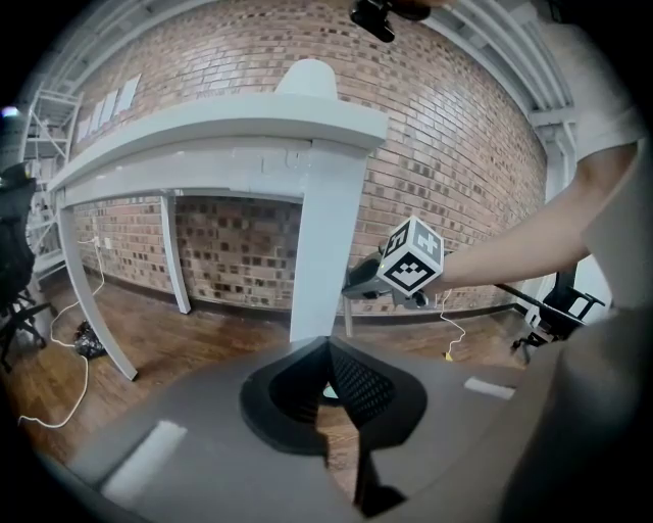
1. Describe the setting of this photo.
It is an indoor room with a brick wall and a wooden floor.
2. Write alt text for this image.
Fisheye view from a gripper facing a white table, with a person's arm beside a cube covered in black-and-white markers.
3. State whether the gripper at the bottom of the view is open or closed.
The gripper looks open, with a gap between its dark fingers.
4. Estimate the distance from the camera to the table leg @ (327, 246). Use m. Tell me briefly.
Somewhere near 0.145m.
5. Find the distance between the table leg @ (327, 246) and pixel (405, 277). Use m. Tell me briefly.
~0.123m
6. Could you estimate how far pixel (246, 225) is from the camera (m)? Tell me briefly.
I'd estimate 0.688m.
